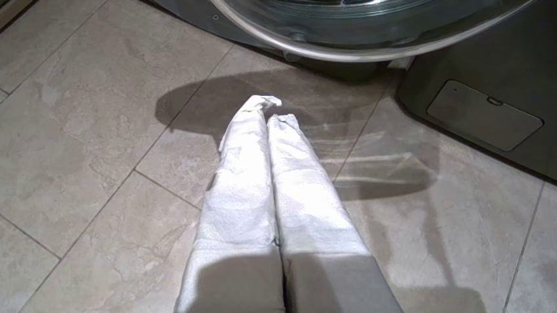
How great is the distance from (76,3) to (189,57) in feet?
1.07

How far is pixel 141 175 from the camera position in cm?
79.7

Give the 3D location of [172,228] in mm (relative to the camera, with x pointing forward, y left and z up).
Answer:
(758, 189, -128)

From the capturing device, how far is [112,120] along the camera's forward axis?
0.84 metres

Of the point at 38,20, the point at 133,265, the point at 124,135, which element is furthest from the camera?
the point at 38,20

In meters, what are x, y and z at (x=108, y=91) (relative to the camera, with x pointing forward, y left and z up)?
(0.875, 0.357, 0.137)

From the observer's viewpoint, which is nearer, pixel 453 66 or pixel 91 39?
pixel 453 66

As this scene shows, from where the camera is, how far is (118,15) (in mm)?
973

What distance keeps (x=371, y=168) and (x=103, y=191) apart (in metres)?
0.51

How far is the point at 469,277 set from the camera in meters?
0.78

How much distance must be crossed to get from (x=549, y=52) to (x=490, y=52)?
0.243 ft

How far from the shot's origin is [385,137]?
0.89 meters

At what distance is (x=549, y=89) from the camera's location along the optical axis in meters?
0.70

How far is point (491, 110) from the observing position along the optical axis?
0.79 m

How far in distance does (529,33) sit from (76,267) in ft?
2.58

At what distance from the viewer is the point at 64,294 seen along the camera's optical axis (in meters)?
0.69

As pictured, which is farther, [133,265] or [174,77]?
[174,77]

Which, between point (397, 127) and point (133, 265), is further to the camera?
point (397, 127)

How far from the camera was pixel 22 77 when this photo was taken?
2.849 feet

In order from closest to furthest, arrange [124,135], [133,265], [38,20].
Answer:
[133,265]
[124,135]
[38,20]

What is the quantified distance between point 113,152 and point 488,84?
676 mm

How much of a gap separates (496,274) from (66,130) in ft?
2.73

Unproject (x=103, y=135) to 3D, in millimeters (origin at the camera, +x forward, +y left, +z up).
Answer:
(826, 349, 41)
